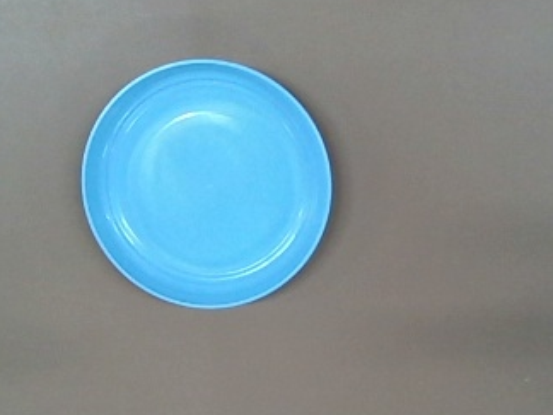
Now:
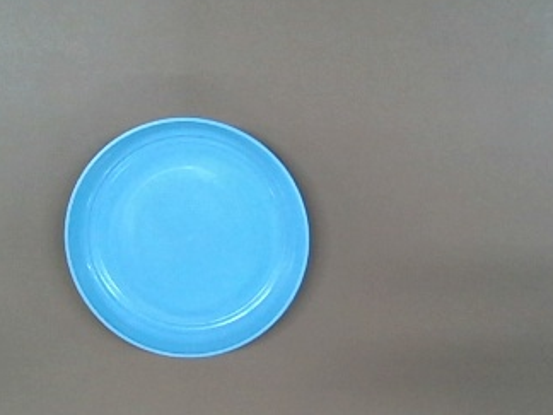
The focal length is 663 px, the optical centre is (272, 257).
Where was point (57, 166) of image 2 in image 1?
[70, 119]
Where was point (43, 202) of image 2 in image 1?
[59, 157]
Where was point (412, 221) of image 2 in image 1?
[441, 156]
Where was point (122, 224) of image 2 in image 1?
[139, 175]
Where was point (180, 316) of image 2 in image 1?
[203, 267]
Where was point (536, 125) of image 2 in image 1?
out of view
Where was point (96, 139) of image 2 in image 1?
[108, 88]
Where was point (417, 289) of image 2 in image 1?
[449, 229]
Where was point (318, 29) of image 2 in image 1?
out of view
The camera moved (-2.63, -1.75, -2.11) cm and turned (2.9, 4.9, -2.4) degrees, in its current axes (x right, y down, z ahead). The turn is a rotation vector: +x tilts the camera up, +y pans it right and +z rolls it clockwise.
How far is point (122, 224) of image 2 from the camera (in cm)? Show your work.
Same point in image 1: (139, 175)
Lens distortion: small
Without the rotation = (139, 175) rotated by (-2.9, -4.9, 2.4) degrees = (83, 201)
Parallax in x = 83 - 122 = -39 px
Pixels from centre = 83 - 272 = -189 px
Depth = (focal length × move right - pixels from centre × move ahead) / parallax = (663 × (-2.63) - (-189) × (-2.11)) / (-39) = (-1743.69 - 398.79) / (-39) = -2142.48 / (-39) = 54.9 cm
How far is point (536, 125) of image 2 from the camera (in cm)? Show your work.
Same point in image 1: out of view, so can't triangulate
Estimated depth ≈ 55.0 cm
